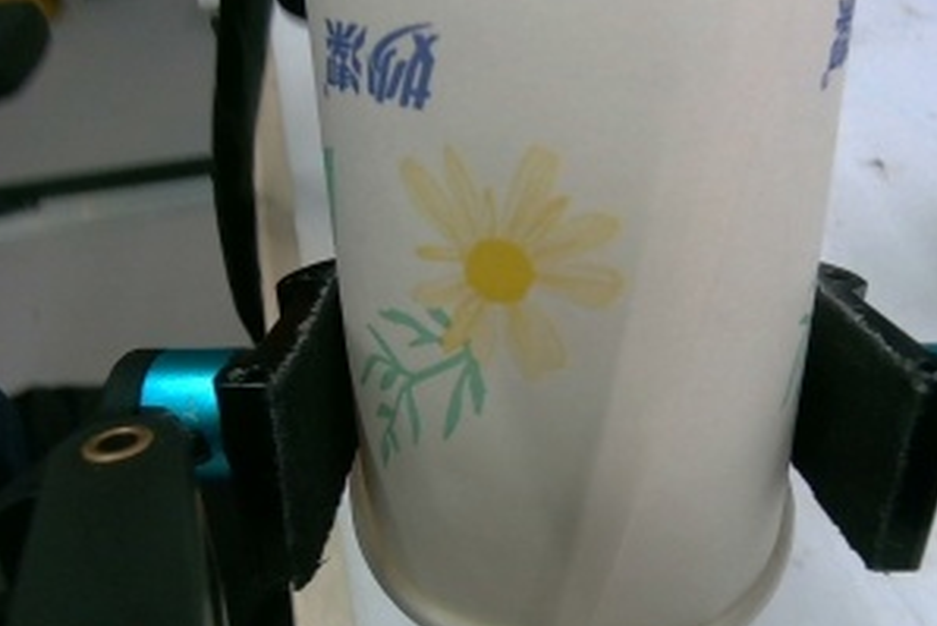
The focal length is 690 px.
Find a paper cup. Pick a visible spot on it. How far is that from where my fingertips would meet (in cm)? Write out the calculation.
Where the fingertips would meet: at (562, 382), depth ≈ 11.2 cm
Paper cup: at (580, 114), depth ≈ 6.4 cm
Ahead = object depth - fingertip depth = 6.4 - 11.2 = -4.8 cm
Right of the fingertips ≈ -0.2 cm
Down from the fingertips ≈ -2.8 cm
Distance = √(ahead² + right² + down²) = √((-4.8)² + (-0.2)² + (-2.8)²) = 5.6 cm
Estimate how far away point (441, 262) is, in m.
0.073
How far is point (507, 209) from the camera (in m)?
0.068
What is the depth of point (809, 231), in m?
0.078
